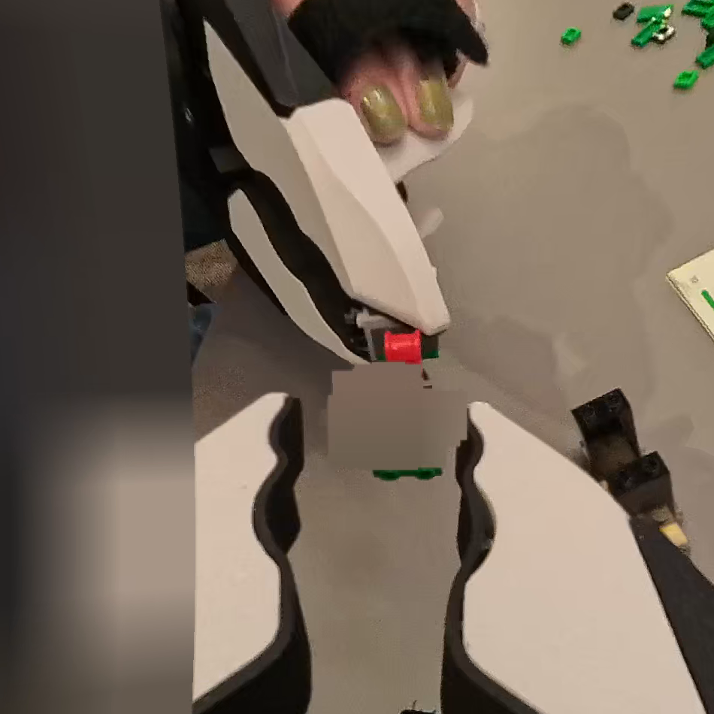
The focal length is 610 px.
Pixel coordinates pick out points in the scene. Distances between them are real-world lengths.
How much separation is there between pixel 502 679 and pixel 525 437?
5.4 cm

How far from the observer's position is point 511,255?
306mm

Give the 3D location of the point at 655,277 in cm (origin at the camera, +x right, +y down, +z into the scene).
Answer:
(12.9, -3.1, 26.4)

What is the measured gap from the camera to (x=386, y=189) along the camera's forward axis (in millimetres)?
141

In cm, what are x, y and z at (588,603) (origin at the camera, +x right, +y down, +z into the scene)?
(3.0, 3.2, 7.3)

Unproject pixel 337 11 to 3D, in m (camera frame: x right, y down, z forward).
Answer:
(-0.004, -0.078, 0.157)

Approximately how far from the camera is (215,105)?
0.620ft

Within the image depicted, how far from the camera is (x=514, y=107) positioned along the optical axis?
0.358 metres

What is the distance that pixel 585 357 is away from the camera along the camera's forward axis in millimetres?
260

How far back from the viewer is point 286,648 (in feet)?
0.222

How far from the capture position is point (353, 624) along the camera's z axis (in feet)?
0.799

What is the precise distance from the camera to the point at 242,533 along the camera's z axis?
0.086 meters

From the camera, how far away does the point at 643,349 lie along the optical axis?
250 mm
